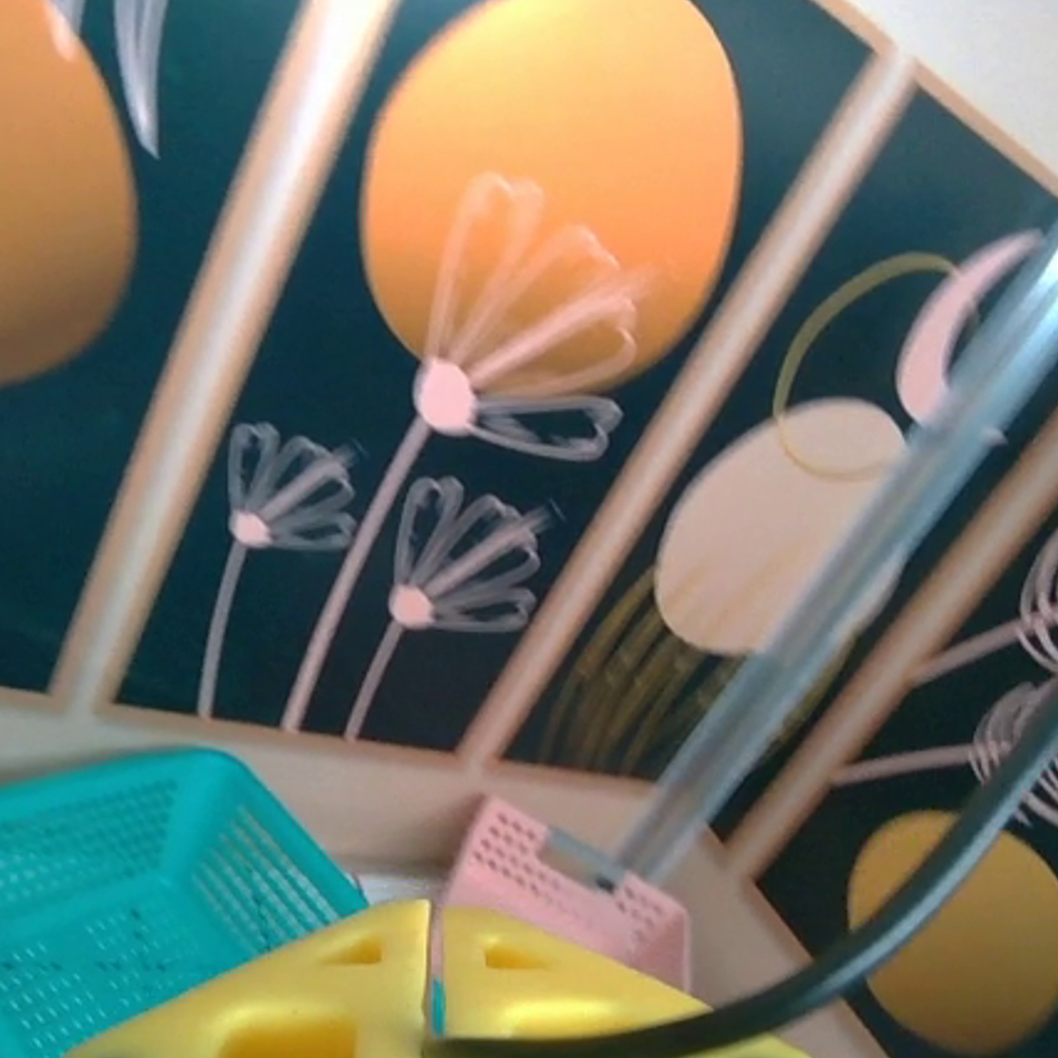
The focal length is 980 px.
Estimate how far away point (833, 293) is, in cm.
72.5
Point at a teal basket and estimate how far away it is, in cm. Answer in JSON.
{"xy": [75, 900], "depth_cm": 68.4}
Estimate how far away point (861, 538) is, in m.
0.87
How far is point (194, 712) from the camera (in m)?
0.74
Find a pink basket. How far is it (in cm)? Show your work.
Position in the image: (633, 925)
Opposite edges: (461, 847), (687, 929)
Apparent size = √((687 − 461)² + (929 − 847)²) = 240 px
Actual size ≈ 21.1 cm
Depth = focal length × actual size ÷ apparent size = 980 × 21.1 ÷ 240 = 86.2 cm
